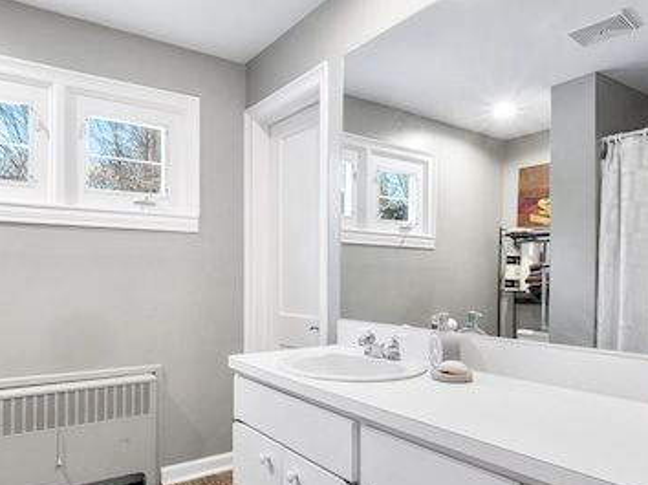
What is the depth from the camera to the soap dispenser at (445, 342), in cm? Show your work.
Opposite edges: (439, 311), (439, 365)
True span parallel to the image plane: about 17.5 cm
Span in pixels = 365 - 311 = 54 px
Focal length: about 460 px
Depth = focal length * true span / span in pixels = 460 * 17.5 / 54 = 149.1 cm
